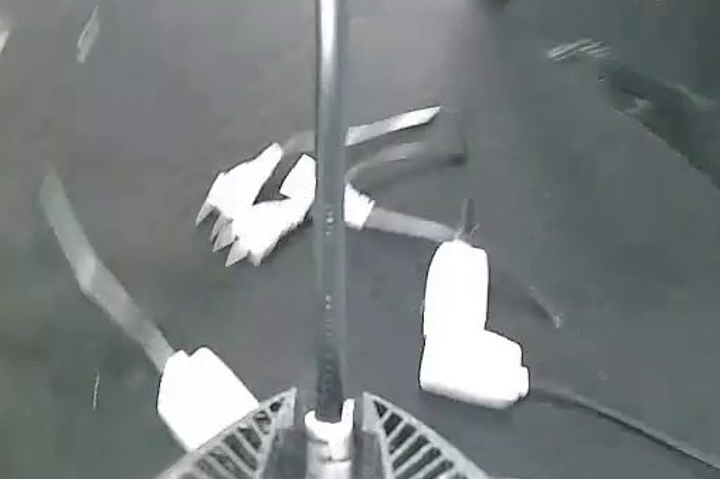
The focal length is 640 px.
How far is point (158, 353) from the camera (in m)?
0.31
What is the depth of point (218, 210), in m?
0.35
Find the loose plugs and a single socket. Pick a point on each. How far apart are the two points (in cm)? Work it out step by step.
Loose plugs: at (251, 206), depth ≈ 35.0 cm
Single socket: at (203, 394), depth ≈ 29.0 cm
Difference in the image plane ≈ 9.5 cm
Depth difference = 35.0 - 29.0 = 6.0 cm
Distance = √(difference in the image plane² + depth difference²) = √(9.5² + 6.0²) = 11.2 cm
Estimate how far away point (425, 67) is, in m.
0.42
